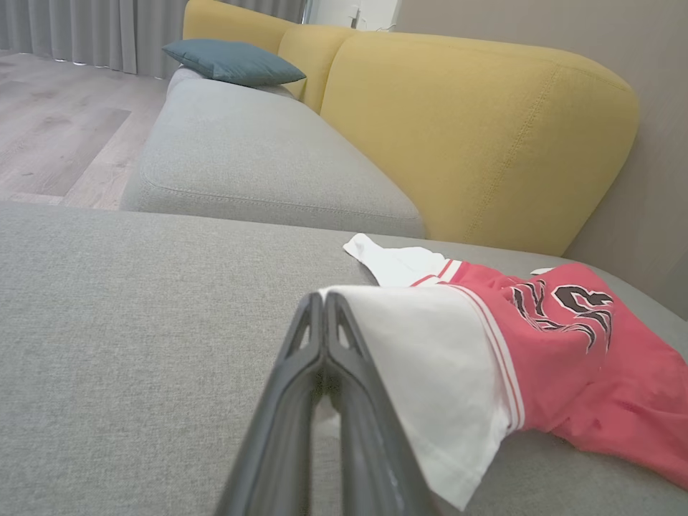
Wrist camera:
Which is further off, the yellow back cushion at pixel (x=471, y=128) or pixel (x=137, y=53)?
pixel (x=137, y=53)
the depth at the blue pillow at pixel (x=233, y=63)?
56.7 in
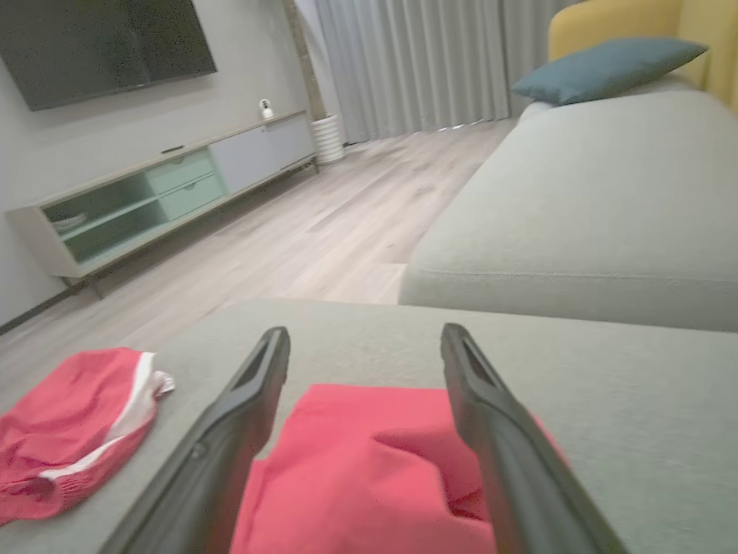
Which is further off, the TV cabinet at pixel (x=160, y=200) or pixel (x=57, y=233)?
the TV cabinet at pixel (x=160, y=200)
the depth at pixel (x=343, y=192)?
96.5 in
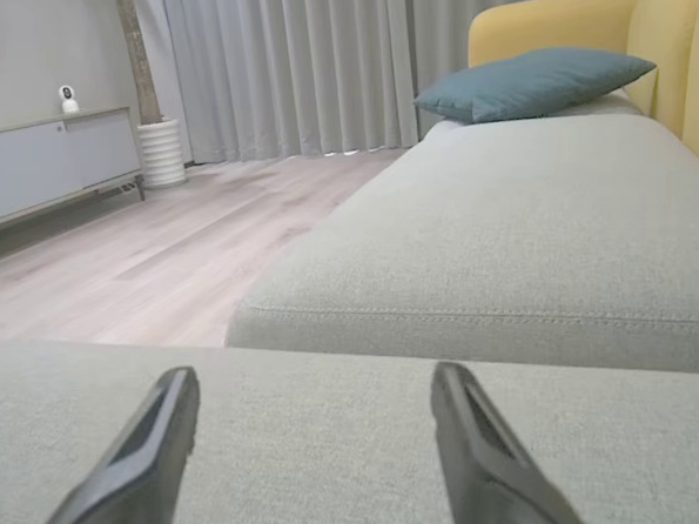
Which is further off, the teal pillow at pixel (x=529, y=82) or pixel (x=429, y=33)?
pixel (x=429, y=33)
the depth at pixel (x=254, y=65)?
154.9 in
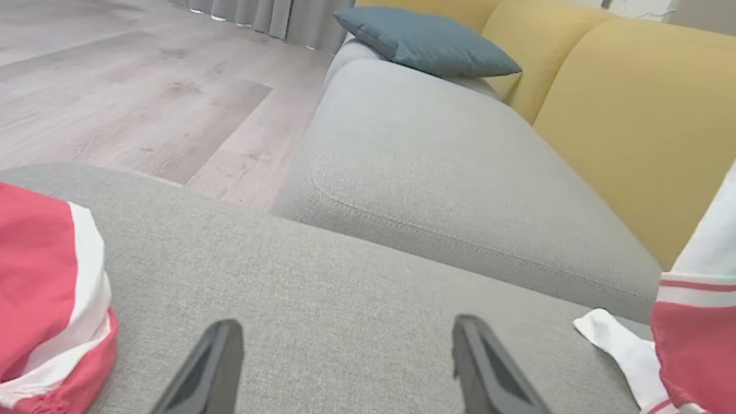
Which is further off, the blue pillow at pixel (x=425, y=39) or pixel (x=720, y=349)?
the blue pillow at pixel (x=425, y=39)
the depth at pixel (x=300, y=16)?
144.7 in
